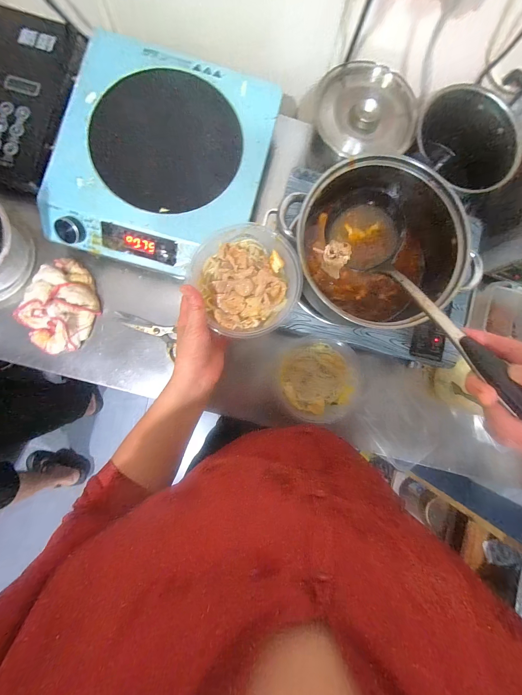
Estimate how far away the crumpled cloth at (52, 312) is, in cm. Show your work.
Opposite edges: (85, 267), (36, 347)
Real size ≈ 16.1 cm
Size in pixels = √((85 − 36)² + (347 − 267)²) = 94 px
Focal length ≈ 280 px
Depth = focal length × real size / size in pixels = 280 × 16.1 / 94 = 48.0 cm
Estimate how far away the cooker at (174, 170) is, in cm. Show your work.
Opposite edges: (189, 57), (125, 263)
Real size ≈ 37.3 cm
Size in pixels = √((189 − 125)² + (263 − 57)²) = 216 px
Depth = focal length × real size / size in pixels = 280 × 37.3 / 216 = 48.4 cm
